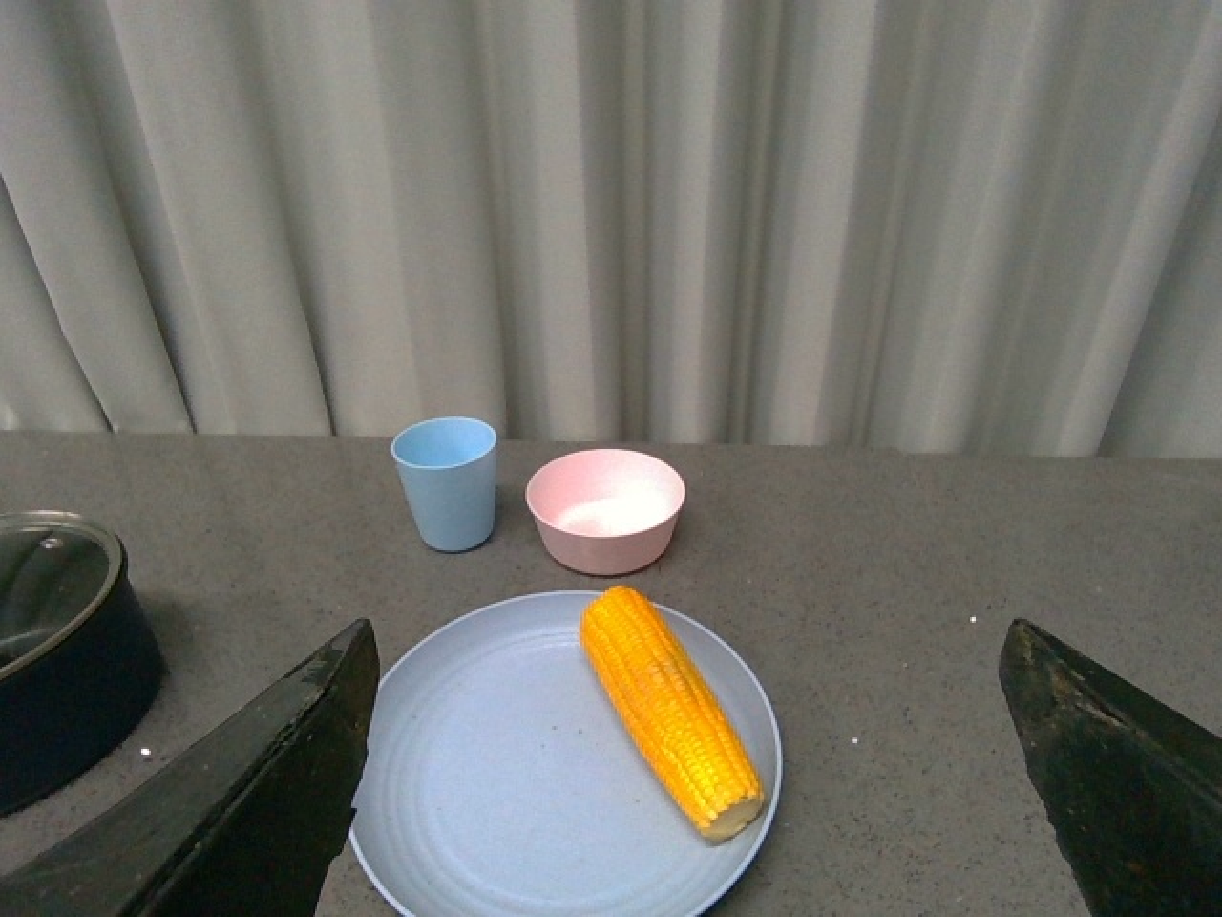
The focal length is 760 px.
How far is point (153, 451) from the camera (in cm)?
73.4
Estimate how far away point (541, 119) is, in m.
0.598
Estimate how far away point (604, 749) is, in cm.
41.7
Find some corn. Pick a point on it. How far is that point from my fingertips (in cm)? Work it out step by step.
Where the fingertips would meet: at (672, 638), depth ≈ 10.0 cm
Corn: at (669, 707), depth ≈ 38.9 cm
Forward = object depth - fingertip depth = 38.9 - 10.0 = 28.9 cm
Right of the fingertips ≈ 2.1 cm
Down from the fingertips ≈ 10.0 cm
Straight-line distance = sqrt(forward^2 + right^2 + down^2) = sqrt(28.9^2 + 2.1^2 + 10.0^2) = 30.7 cm
